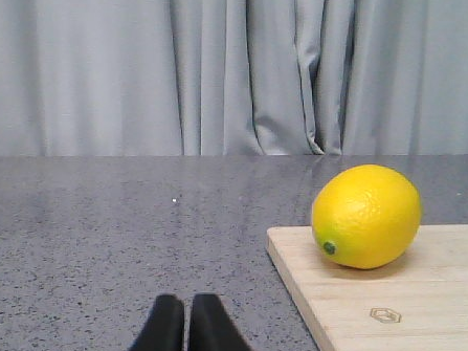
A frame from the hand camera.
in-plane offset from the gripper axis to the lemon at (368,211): Right: 117 millimetres, down: 59 millimetres.
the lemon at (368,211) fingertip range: 242 millimetres.
